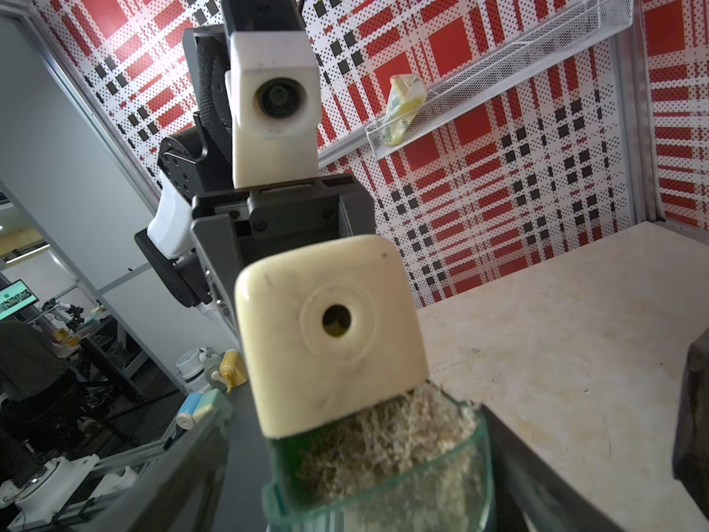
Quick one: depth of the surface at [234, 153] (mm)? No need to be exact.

156 millimetres

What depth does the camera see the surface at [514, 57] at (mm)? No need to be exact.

566 millimetres

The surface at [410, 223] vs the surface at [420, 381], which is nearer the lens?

the surface at [420, 381]

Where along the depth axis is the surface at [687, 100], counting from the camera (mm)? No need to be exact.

529 millimetres

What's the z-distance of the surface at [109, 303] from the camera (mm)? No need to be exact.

869 millimetres

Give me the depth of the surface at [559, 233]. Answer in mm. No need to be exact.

746 millimetres

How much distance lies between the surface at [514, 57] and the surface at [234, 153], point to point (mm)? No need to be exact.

630 millimetres

